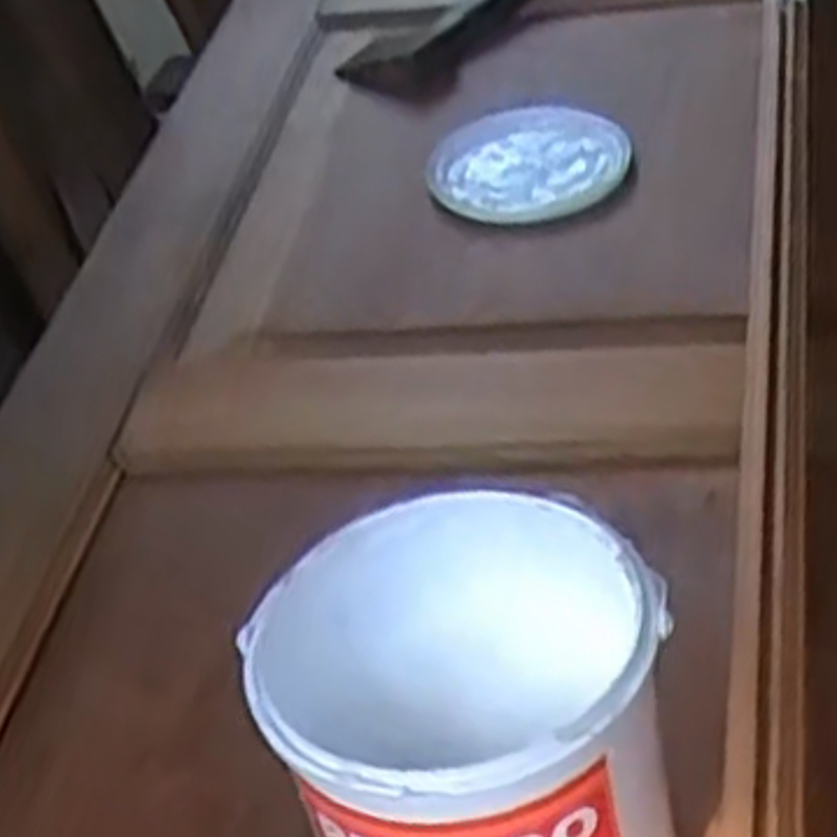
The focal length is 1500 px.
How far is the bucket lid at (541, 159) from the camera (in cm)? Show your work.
Endpoints: (427, 181), (632, 151)
Real size: about 18.1 cm
Size in pixels = sqrt((632 - 427)^2 + (181 - 151)^2) = 207 px
Distance = focal length * real size / size in pixels = 1500 * 18.1 / 207 = 131.2 cm
